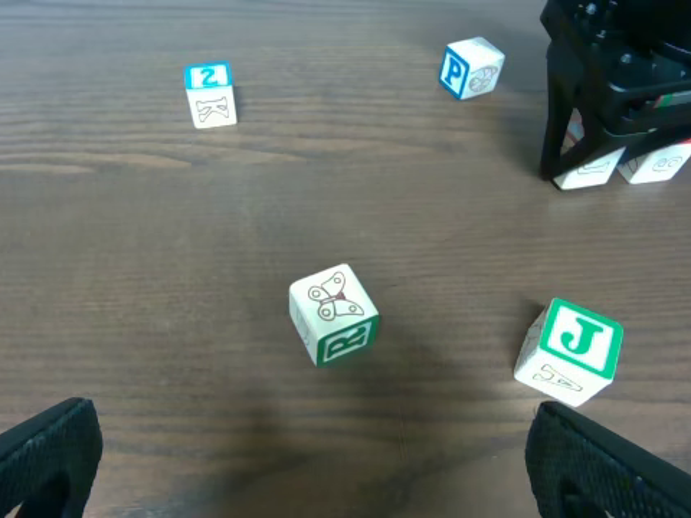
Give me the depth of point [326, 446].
The depth is 0.195 m.
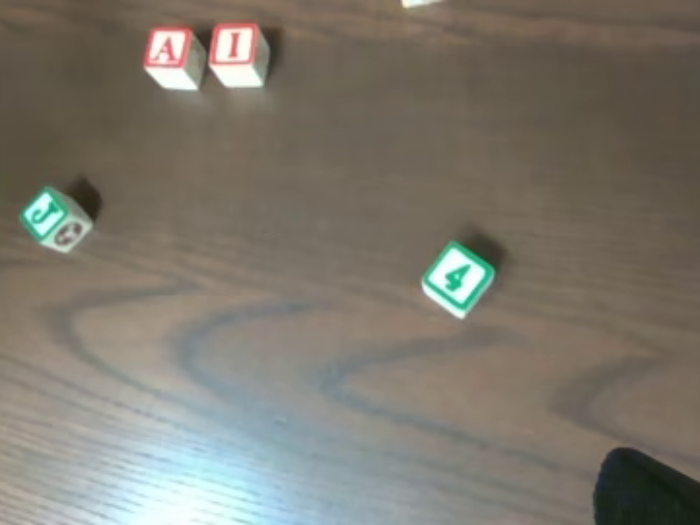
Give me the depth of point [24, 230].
The depth is 0.439 m.
